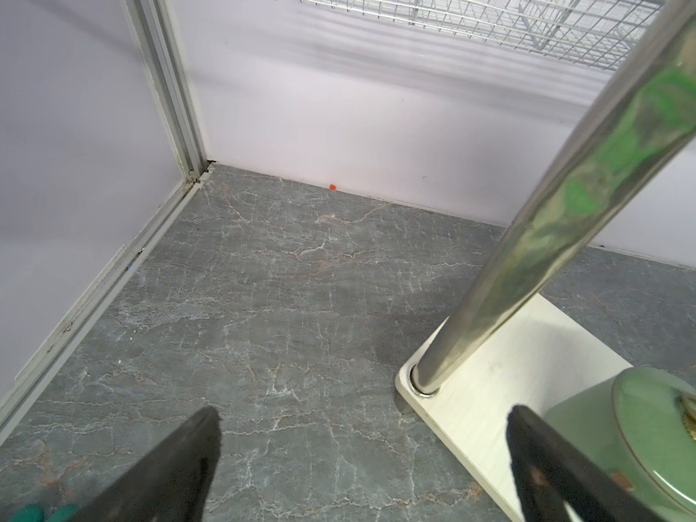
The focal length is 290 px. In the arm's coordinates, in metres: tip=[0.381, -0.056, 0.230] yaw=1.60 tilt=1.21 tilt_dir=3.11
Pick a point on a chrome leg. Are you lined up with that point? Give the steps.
Chrome leg: at (568, 202)
Spot straight below the gripper: (319, 495)
Gap right in the picture ≈ 0.074 m
Gap up in the picture ≈ 0.062 m
Picture right, in the arm's axes = (cos(yaw), sin(yaw)) = (cos(1.60), sin(1.60)) = (-0.029, 1.000)
Picture up, in the arm's axes = (-sin(yaw), cos(yaw)) = (-1.000, -0.029)
Move = gap right × picture right + gap up × picture up = 0.074 × (-0.029, 1.000) + 0.062 × (-1.000, -0.029) = (-0.064, 0.072) m
Goal = tip + move = (0.381, -0.056) + (-0.064, 0.072) = (0.317, 0.016) m
Length of the move = √((-0.064)² + 0.072²) = 0.096 m
Lined up (within 0.02 m)? 0.096 ≥ 0.02, so no
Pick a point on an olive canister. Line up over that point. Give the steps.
Olive canister: at (660, 446)
Spot straight below the gripper: (319, 495)
Gap right in the picture ≈ 0.186 m
Gap up in the picture ≈ 0.010 m
Picture right, in the arm's axes = (cos(yaw), sin(yaw)) = (cos(1.60), sin(1.60)) = (-0.029, 1.000)
Picture up, in the arm's axes = (-sin(yaw), cos(yaw)) = (-1.000, -0.029)
Move = gap right × picture right + gap up × picture up = 0.186 × (-0.029, 1.000) + 0.010 × (-1.000, -0.029) = (-0.015, 0.186) m
Goal = tip + move = (0.381, -0.056) + (-0.015, 0.186) = (0.366, 0.130) m
Length of the move = √((-0.015)² + 0.186²) = 0.187 m
Lined up already (within 0.02 m)? 0.187 ≥ 0.02, so no
